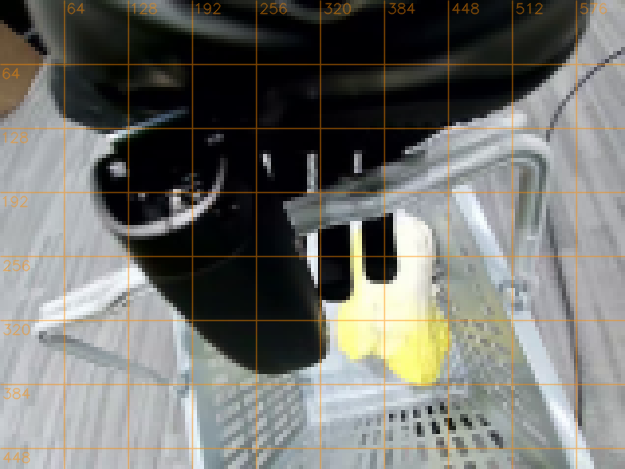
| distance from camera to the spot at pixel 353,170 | 10cm |
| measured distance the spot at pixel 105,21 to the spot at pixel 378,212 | 8cm |
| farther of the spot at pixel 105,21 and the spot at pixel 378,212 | The spot at pixel 378,212 |
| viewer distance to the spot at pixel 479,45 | 5cm |
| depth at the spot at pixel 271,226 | 6cm |
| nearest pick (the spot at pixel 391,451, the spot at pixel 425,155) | The spot at pixel 425,155 |
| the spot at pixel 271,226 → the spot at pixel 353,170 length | 5cm |
